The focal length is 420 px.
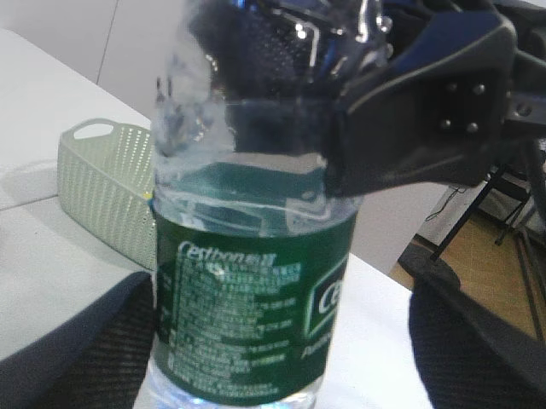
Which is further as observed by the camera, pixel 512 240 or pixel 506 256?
pixel 512 240

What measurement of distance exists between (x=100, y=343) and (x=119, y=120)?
779 mm

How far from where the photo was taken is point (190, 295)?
9.7 cm

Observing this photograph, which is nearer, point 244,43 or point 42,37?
point 244,43

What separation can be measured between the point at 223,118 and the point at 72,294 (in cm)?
40.3

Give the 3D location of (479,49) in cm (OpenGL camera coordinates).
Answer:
(4.8, 3.3, -10.0)

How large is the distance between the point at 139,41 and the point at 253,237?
4.495 ft

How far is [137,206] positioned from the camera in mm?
449

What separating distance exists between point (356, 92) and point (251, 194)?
30mm

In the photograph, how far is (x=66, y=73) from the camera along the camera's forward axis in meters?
0.891

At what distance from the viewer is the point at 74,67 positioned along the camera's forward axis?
1179 millimetres

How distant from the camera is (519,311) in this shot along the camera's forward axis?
2644 millimetres

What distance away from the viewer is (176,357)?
10.4 centimetres

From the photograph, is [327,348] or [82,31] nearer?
[327,348]

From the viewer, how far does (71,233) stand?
19.45 inches

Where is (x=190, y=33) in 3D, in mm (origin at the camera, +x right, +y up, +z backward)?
(-17, 33, -88)

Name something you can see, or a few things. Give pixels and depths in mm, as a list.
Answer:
- bottle (248, 316): 95 mm

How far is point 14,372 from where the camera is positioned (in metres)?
0.071
